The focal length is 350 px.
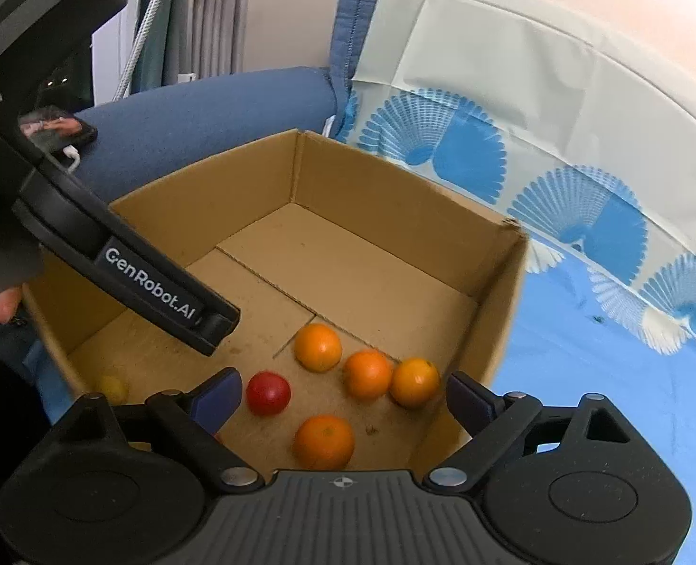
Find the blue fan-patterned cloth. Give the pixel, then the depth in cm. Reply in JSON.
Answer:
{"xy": [585, 362], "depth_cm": 36.1}

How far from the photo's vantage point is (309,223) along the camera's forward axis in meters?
0.42

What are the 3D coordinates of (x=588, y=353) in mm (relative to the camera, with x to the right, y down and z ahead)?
(307, 88, 372)

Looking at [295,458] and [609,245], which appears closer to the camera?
[295,458]

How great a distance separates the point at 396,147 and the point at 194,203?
40.3 cm

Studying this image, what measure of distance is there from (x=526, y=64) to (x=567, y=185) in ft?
0.69

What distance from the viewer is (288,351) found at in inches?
11.33

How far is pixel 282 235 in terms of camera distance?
0.39 m

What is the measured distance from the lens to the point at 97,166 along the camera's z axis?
10.10 inches

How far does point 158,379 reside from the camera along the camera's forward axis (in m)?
0.24

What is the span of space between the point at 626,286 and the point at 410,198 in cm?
46.6

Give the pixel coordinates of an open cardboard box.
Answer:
[504,305]

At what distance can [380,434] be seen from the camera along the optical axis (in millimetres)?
243

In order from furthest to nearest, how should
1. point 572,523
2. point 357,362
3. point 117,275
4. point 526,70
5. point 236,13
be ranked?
point 236,13, point 526,70, point 357,362, point 117,275, point 572,523

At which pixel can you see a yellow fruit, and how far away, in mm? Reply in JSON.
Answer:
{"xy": [112, 387], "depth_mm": 198}

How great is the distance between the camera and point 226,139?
393 millimetres

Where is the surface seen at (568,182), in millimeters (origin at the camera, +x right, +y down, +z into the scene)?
(363, -167, 490)

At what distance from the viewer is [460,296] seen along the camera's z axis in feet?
1.23

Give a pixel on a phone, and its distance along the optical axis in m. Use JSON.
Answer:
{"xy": [58, 128], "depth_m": 0.236}

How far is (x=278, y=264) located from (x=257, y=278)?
0.093 feet

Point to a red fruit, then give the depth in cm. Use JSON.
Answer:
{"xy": [268, 393], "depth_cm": 22.8}

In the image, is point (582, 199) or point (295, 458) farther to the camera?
point (582, 199)
